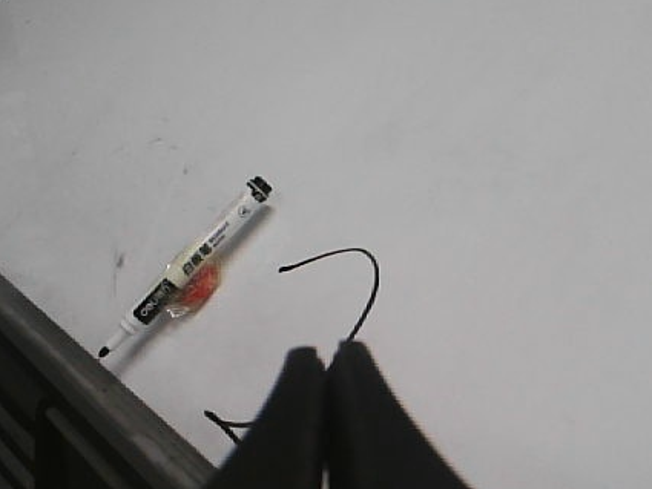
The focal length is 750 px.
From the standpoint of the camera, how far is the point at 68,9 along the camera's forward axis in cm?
72.7

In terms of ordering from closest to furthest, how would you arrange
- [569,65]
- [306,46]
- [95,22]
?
[569,65] < [306,46] < [95,22]

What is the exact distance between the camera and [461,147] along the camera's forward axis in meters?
0.401

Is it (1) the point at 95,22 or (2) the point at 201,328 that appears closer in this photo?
(2) the point at 201,328

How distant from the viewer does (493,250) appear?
36.0cm

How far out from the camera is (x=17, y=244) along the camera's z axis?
0.575 metres

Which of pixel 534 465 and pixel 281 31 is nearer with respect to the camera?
pixel 534 465

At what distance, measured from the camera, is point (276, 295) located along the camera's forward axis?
418 mm

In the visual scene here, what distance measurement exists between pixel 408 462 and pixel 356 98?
39.9cm

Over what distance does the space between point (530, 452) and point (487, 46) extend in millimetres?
231

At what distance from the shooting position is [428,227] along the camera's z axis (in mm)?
387

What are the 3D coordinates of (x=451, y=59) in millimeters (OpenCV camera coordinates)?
(74, -109, 436)

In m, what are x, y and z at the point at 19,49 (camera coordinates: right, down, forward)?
(-0.303, -0.193, 0.741)

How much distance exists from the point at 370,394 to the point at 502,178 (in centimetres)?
29.9

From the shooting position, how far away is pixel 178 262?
1.423 feet

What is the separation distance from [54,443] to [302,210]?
0.966ft

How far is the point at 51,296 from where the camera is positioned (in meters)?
0.522

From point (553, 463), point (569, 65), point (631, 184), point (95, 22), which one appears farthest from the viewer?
point (95, 22)

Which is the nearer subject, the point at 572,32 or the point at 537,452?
the point at 537,452

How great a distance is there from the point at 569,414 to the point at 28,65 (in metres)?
0.604

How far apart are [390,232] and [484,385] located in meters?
0.102

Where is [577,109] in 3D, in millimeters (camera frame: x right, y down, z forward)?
(127, -68, 374)

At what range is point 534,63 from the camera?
0.403 metres
